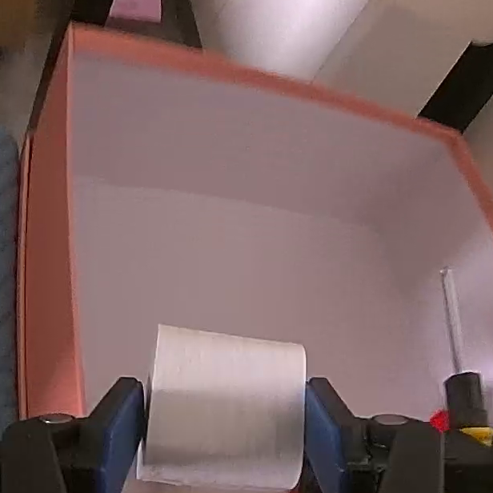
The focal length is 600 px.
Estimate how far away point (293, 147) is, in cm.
40.5
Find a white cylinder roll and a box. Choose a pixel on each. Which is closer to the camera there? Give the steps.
White cylinder roll: at (226, 398), depth ≈ 13.9 cm
Box: at (205, 191), depth ≈ 42.7 cm
Compare the depths: 13.9 < 42.7
Answer: white cylinder roll
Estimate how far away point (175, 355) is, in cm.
14.3
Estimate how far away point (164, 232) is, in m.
0.397
